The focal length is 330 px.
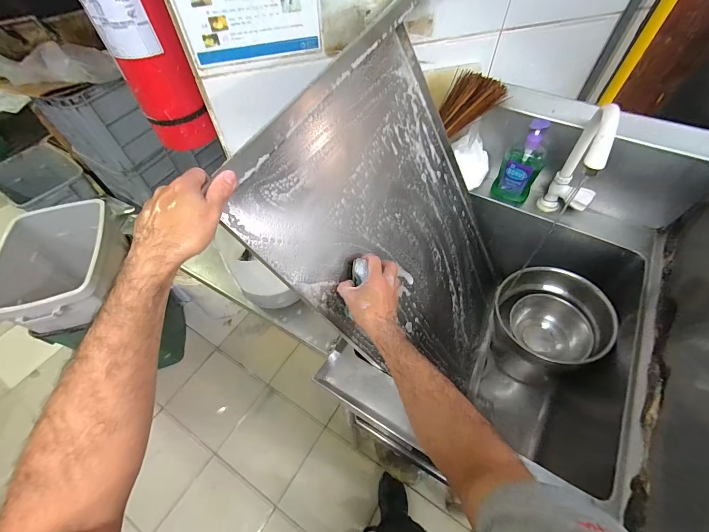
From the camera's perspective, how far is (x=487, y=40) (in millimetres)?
688

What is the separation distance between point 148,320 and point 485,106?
2.171 feet

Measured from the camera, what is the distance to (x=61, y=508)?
8.93 inches

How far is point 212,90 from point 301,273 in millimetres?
403

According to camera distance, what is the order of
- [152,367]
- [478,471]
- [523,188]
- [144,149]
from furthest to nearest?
[144,149]
[523,188]
[478,471]
[152,367]

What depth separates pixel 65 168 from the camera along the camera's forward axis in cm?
164.6

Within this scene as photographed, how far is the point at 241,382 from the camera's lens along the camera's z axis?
4.832ft

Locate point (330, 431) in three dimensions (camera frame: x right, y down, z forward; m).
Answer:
(-0.093, 0.642, 1.283)

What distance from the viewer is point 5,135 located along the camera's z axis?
1870 mm

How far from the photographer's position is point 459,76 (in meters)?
0.64

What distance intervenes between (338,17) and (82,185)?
1.50 metres

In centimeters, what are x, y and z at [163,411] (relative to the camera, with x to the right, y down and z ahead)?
(-76.9, 58.6, 132.6)

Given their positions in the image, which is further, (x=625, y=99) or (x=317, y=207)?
(x=625, y=99)

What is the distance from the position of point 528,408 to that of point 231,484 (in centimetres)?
104.1

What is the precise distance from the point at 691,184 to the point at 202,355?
165.4 centimetres

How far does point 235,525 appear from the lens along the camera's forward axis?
1.11m

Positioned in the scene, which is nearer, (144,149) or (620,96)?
(620,96)

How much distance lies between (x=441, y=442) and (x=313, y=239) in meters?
0.31

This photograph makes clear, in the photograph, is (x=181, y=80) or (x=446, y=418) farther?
(x=181, y=80)

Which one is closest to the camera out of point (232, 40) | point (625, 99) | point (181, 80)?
point (232, 40)

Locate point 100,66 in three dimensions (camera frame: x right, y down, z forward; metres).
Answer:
(-0.799, -0.626, 1.037)

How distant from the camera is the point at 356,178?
20.92 inches

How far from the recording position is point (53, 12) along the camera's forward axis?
0.88 m
